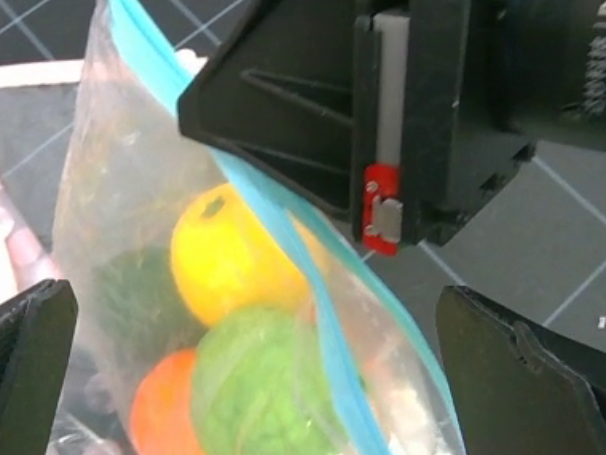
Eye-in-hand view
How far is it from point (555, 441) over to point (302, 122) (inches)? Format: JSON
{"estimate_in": 3.8}
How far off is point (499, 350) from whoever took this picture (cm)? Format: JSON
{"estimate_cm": 11.5}
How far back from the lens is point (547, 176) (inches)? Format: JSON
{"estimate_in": 17.3}
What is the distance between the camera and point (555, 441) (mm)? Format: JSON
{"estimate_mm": 94}
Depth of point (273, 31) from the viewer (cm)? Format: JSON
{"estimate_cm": 15.4}
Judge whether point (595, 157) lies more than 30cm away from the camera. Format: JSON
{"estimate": true}
